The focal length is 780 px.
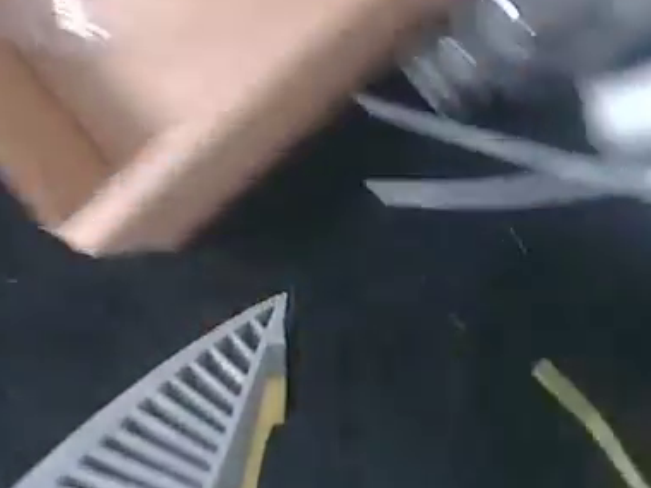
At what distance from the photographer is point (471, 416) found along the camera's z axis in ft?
0.71

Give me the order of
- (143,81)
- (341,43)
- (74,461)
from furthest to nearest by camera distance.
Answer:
(143,81), (341,43), (74,461)

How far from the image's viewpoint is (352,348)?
224mm

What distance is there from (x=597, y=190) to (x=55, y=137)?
155mm

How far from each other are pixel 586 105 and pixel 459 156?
0.04 meters

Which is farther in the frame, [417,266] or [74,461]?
[417,266]

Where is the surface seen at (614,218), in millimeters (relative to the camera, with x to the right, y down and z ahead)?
(78, -7, 206)

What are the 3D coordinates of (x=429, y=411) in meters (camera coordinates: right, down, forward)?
(0.029, 0.046, 0.219)

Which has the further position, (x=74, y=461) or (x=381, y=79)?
(x=381, y=79)

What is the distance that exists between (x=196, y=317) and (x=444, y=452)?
0.08 m

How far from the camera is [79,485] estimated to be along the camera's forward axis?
91mm

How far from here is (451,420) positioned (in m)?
0.22

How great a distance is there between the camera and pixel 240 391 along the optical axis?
10.9 cm

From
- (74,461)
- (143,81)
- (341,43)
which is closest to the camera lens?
(74,461)

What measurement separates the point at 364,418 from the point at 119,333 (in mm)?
78

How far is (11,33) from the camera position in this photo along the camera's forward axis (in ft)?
0.81

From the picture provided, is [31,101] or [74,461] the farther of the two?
[31,101]

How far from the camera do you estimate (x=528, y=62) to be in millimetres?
189

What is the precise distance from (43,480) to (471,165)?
0.497ft

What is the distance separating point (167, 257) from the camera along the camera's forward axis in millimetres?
237

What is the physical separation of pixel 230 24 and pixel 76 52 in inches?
1.97

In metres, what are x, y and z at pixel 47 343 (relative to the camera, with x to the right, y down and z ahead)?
(-0.084, 0.030, 0.246)

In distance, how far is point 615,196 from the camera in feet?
0.67
